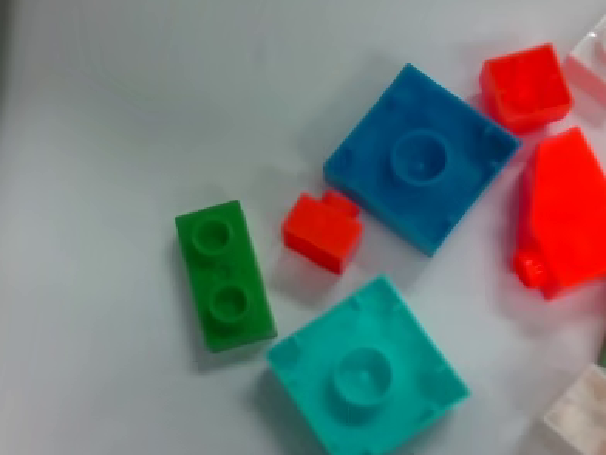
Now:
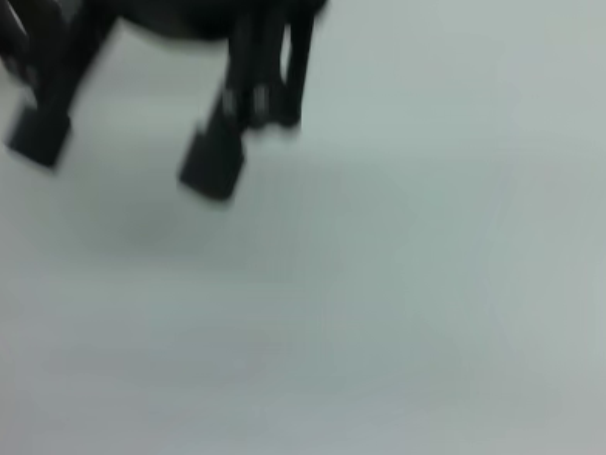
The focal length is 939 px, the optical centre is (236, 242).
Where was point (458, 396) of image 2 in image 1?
out of view
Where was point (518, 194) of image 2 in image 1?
out of view
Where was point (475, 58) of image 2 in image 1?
out of view
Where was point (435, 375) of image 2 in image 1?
out of view
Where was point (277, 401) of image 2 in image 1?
out of view
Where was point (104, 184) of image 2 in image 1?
out of view
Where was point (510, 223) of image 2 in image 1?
out of view
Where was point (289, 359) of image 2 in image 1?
out of view
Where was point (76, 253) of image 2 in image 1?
out of view
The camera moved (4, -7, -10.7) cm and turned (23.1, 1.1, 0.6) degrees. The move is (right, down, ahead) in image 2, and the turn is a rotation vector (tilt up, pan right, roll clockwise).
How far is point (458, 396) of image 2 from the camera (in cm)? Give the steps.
Same point in image 1: out of view, so can't triangulate
Depth by eye ≈ 36.6 cm
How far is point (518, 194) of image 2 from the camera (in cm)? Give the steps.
Same point in image 1: out of view, so can't triangulate
Depth by eye ≈ 42.6 cm
